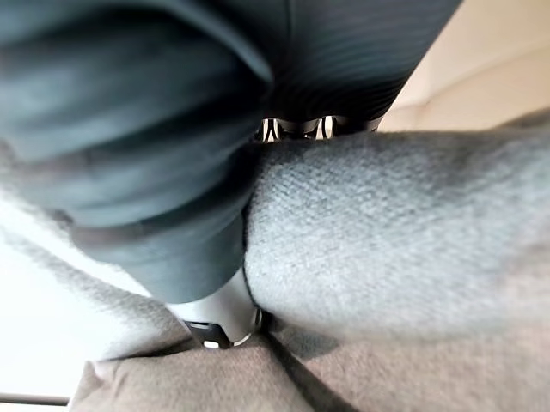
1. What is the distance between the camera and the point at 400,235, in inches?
About 2.4 in.
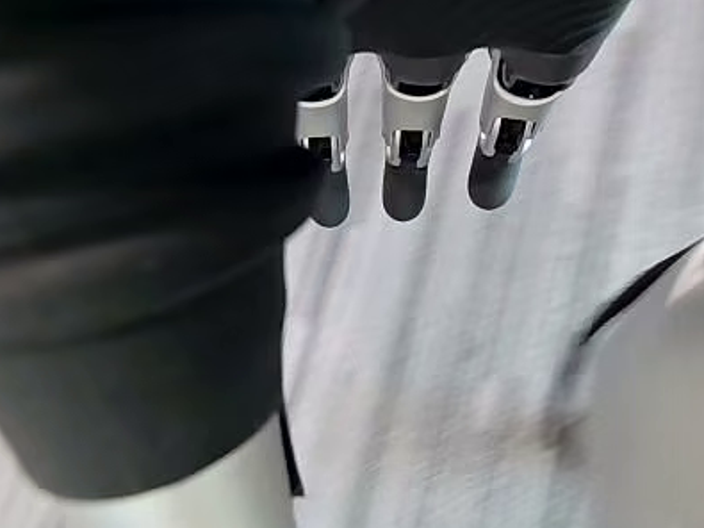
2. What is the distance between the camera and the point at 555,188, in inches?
About 22.6 in.
